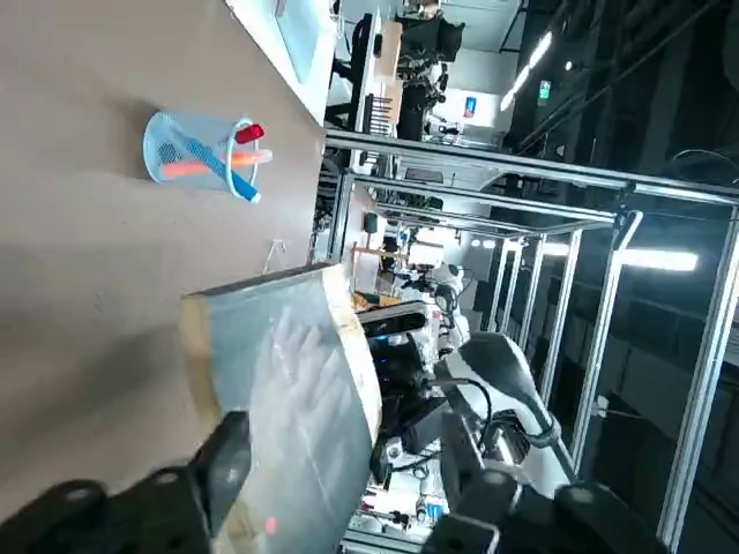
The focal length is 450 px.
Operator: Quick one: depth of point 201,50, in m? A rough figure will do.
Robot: 0.57
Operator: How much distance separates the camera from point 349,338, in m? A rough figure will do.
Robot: 0.32
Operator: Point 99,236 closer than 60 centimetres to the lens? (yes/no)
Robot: Yes.
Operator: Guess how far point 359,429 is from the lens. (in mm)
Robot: 316
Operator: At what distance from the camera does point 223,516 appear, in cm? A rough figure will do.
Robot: 12
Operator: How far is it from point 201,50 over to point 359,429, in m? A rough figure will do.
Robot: 0.52
